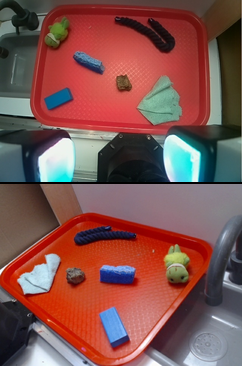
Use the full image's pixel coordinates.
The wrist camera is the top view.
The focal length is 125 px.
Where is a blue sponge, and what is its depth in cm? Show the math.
Position in the image: (89, 62)
Opposite edges: (74, 54), (104, 70)
Apparent span = sqrt((104 - 74)^2 + (70 - 54)^2) = 34 px
Actual span: about 8.7 cm
Distance from the camera = focal length * actual span / apparent span = 125 * 8.7 / 34 = 32.0 cm
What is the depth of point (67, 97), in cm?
31.5
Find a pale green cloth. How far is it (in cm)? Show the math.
Position in the image: (160, 102)
Opposite edges: (149, 91), (179, 116)
Apparent span = sqrt((179 - 149)^2 + (116 - 91)^2) = 39 px
Actual span: about 10.0 cm
Distance from the camera = focal length * actual span / apparent span = 125 * 10.0 / 39 = 32.1 cm
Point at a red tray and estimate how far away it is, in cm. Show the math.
Position in the image: (113, 119)
Opposite edges: (35, 62), (209, 74)
Apparent span = sqrt((209 - 35)^2 + (74 - 62)^2) = 174 px
Actual span: about 46.1 cm
Distance from the camera = focal length * actual span / apparent span = 125 * 46.1 / 174 = 33.1 cm
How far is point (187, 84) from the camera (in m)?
0.330
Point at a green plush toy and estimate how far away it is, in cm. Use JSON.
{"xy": [56, 33], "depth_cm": 32.3}
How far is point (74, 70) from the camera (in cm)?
33.3
